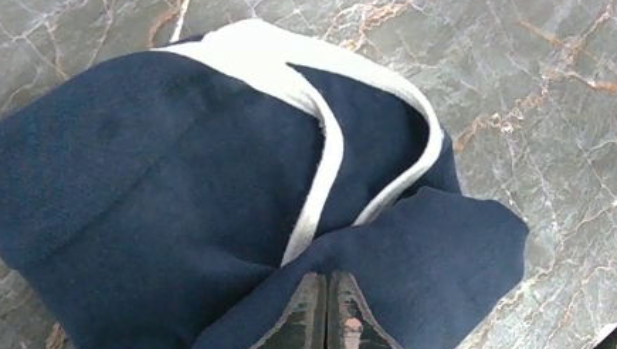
What's the extra depth of pixel (270, 4) beyond pixel (238, 321)? A rough figure will do. Spell it out. Twenty-five millimetres.
how far away is pixel (491, 224) from the camera in this shot
A rough figure will do. Spell it out. One hundred fifty-eight millimetres.
Is the distance from the camera to pixel (404, 153) smaller than the distance from the camera to pixel (602, 155)? Yes.
how far away is pixel (464, 10) from the camera in this shot
A rough figure will do. Spell it out. One hundred ninety-six millimetres.
Range to pixel (430, 17)? A rough figure will do. Spell it out. One hundred eighty-nine millimetres.
